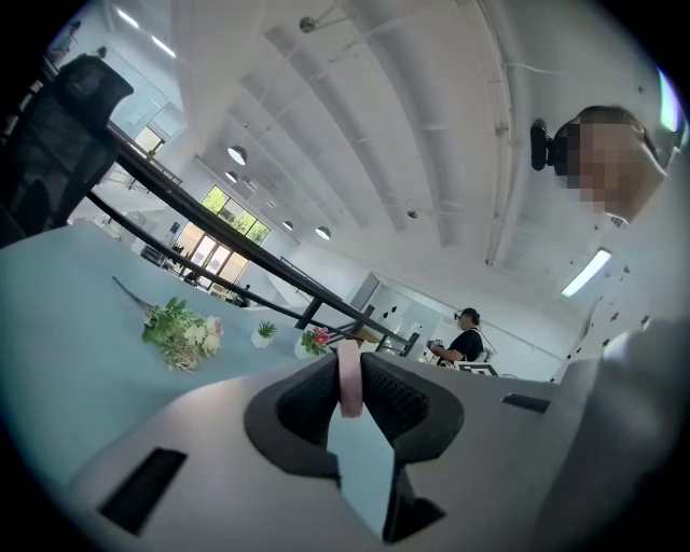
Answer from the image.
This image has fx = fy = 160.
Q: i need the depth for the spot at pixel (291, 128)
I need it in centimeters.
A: 298.7 cm
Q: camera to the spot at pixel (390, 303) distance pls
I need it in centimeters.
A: 553.6 cm
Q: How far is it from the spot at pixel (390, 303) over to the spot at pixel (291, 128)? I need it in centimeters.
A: 589.1 cm
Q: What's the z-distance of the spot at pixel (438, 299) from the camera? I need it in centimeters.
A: 345.1 cm
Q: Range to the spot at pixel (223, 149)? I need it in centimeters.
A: 402.5 cm
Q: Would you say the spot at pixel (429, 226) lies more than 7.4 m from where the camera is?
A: no
